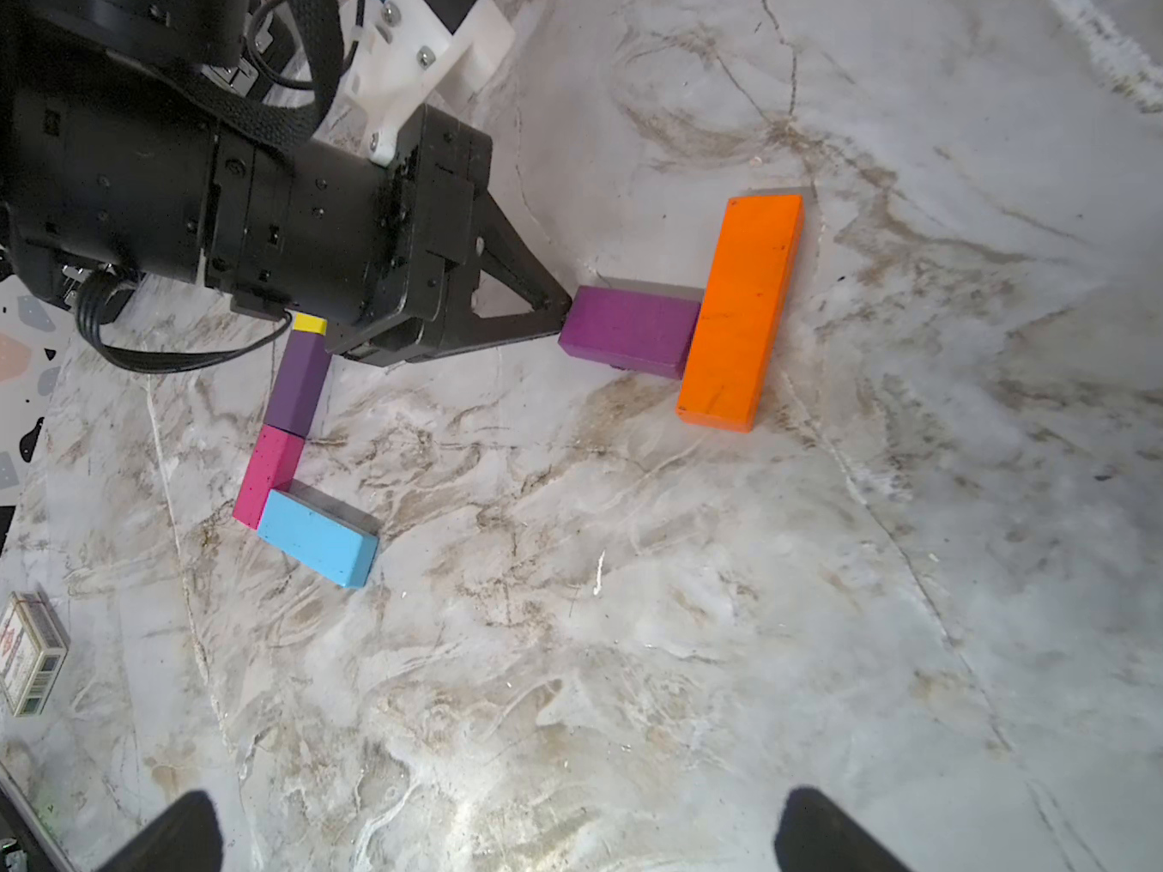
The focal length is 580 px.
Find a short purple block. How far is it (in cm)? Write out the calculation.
Pixel: (626, 329)
Edge pixels: (568, 316), (690, 341)
Size in pixels = sqrt((690 - 568)**2 + (341 - 316)**2) = 125 px
Actual size ~ 5.7 cm
Distance = focal length * actual size / size in pixels = 580 * 5.7 / 125 = 26.4 cm
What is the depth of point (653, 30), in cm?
29.3
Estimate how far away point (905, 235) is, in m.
0.218
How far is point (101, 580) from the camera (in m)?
0.468
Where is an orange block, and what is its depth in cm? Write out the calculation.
Pixel: (746, 293)
Edge pixels: (711, 426), (770, 196)
Size in pixels = sqrt((770 - 711)**2 + (426 - 196)**2) = 237 px
Actual size ~ 9.0 cm
Distance = focal length * actual size / size in pixels = 580 * 9.0 / 237 = 22.0 cm
